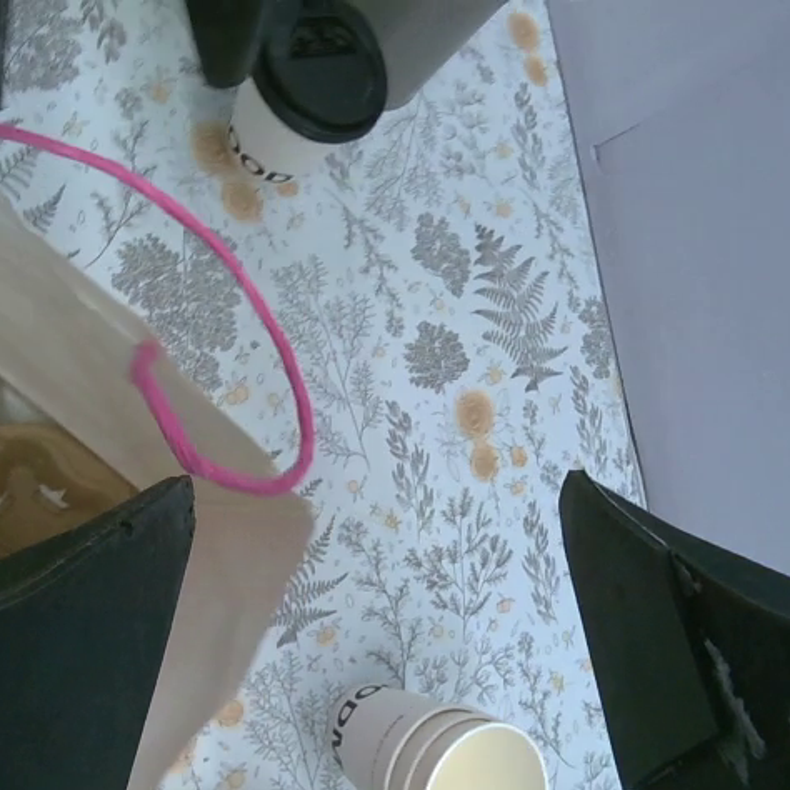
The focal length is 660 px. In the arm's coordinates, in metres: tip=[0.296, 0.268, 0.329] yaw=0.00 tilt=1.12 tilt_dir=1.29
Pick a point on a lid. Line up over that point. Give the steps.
Lid: at (319, 74)
Where the gripper would land: (143, 508)
Offset right in the image ≈ 0.062 m
Offset up in the image ≈ 0.253 m
Image right, in the arm's axes = (cos(yaw), sin(yaw)) = (cos(0.00), sin(0.00)) = (1.000, 0.000)
Image up, in the arm's axes = (-sin(yaw), cos(yaw)) = (0.000, 1.000)
Move = offset right × image right + offset up × image up = 0.062 × (1.000, 0.000) + 0.253 × (0.000, 1.000) = (0.062, 0.253) m
New position = tip + move = (0.296, 0.268) + (0.062, 0.253) = (0.358, 0.521) m
Distance to move = √(0.062² + 0.253²) = 0.260 m
Lined up to begin with (within 0.02 m)? 0.260 ≥ 0.02, so no
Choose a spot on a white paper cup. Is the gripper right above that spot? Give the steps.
White paper cup: at (480, 759)
Where the gripper would land: (143, 508)
Offset right in the image ≈ 0.163 m
Offset up in the image ≈ -0.136 m
Image right, in the arm's axes = (cos(yaw), sin(yaw)) = (cos(0.00), sin(0.00)) = (1.000, 0.000)
Image up, in the arm's axes = (-sin(yaw), cos(yaw)) = (0.000, 1.000)
Move = offset right × image right + offset up × image up = 0.163 × (1.000, 0.000) + (-0.136) × (0.000, 1.000) = (0.163, -0.136) m
New position = tip + move = (0.296, 0.268) + (0.163, -0.136) = (0.459, 0.132) m
Distance to move = √(0.163² + (-0.136)²) = 0.212 m
Lined up (within 0.02 m)? 0.212 ≥ 0.02, so no
